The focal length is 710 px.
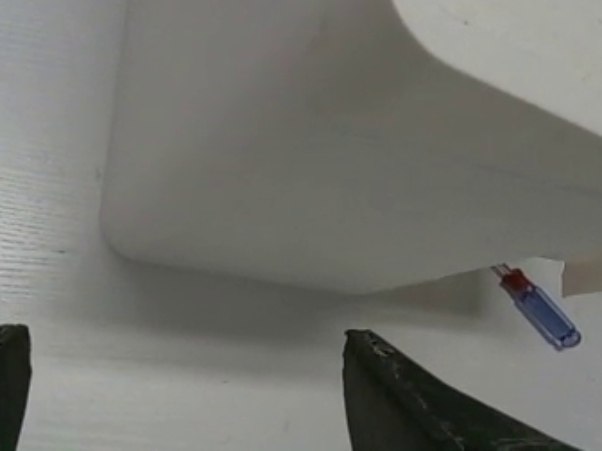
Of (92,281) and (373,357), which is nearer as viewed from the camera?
(373,357)

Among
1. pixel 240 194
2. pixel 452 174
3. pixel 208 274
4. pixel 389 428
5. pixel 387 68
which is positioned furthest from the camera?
pixel 208 274

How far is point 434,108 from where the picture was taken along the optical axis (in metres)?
0.190

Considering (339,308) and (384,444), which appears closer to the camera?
(384,444)

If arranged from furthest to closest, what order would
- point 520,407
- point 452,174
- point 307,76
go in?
point 520,407 → point 452,174 → point 307,76

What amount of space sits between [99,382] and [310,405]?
0.136 m

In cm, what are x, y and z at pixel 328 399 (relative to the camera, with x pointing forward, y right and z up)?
(45.1, 1.7, -11.2)

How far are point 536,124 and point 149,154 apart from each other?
18.3 cm

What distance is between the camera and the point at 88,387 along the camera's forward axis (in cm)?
38.0

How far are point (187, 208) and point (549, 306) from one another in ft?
1.090

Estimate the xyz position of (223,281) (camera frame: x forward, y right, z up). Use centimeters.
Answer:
(43.3, -4.9, -3.5)

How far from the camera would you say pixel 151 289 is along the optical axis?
410 millimetres

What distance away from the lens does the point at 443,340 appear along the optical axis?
0.504 metres

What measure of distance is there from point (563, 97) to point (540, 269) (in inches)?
15.11

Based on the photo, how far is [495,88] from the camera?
0.602 feet

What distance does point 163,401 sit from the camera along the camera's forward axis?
39.9 cm

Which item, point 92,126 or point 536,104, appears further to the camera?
point 92,126

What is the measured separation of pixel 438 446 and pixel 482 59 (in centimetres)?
11.9

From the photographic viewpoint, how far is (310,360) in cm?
45.1

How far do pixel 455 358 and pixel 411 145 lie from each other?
1.046 ft

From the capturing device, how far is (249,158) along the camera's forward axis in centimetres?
24.3

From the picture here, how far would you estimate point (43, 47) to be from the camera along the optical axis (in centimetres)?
41.0

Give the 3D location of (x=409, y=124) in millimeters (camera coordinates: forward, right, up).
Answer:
(202, 29, 28)
